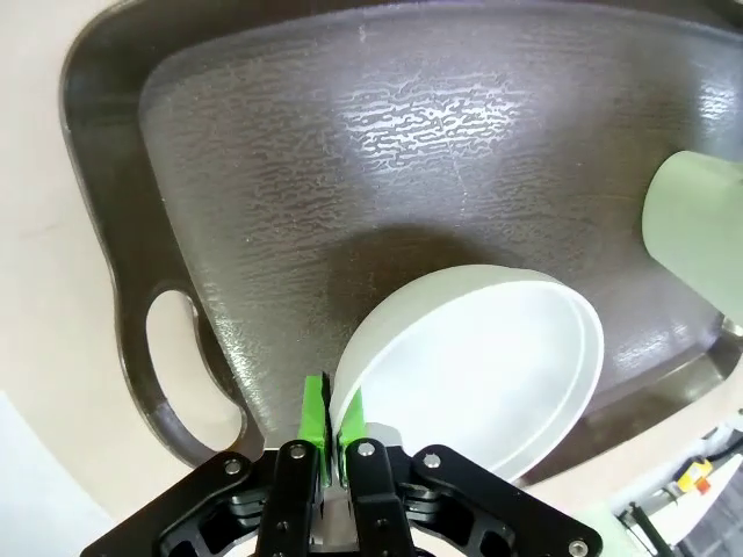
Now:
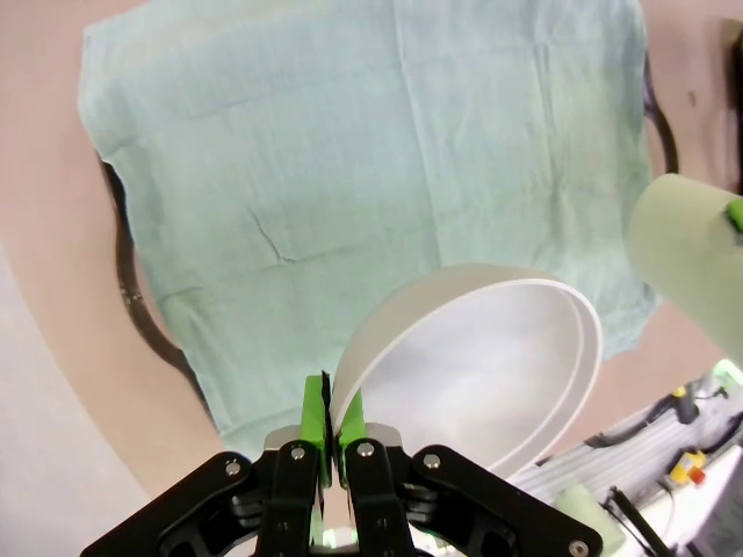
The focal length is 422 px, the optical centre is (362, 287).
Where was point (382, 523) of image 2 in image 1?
on the gripper
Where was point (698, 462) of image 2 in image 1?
[705, 471]
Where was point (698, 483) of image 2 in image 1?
[703, 492]
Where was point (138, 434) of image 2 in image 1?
hidden
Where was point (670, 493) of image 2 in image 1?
[675, 500]
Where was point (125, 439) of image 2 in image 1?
hidden
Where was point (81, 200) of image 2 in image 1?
[49, 229]
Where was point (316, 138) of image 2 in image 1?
[451, 154]
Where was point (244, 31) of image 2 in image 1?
out of view
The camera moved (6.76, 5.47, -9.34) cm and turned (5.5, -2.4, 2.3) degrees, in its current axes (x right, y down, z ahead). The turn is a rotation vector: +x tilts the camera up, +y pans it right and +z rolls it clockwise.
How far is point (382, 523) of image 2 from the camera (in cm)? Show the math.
In image 1: it moves with the camera, so can't triangulate
Depth ≈ 8.0 cm
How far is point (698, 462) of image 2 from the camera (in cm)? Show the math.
In image 1: (705, 471)
Lens distortion: too large to triangulate
Depth ≈ 71.9 cm
